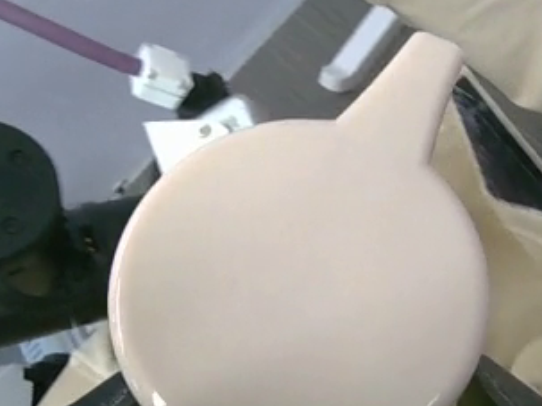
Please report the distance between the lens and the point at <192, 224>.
Approximately 0.110m

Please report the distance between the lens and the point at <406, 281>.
Approximately 0.103m

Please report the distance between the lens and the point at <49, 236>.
Approximately 0.289m

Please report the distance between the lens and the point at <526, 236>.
Approximately 0.290m

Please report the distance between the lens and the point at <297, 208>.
Approximately 0.109m

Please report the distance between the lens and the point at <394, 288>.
Approximately 0.103m

